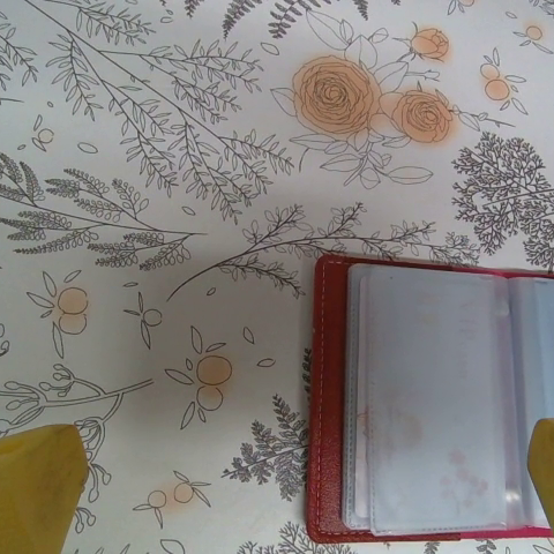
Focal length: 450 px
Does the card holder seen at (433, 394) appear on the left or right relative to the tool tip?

right

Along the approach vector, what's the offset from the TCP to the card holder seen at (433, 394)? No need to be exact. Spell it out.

six centimetres

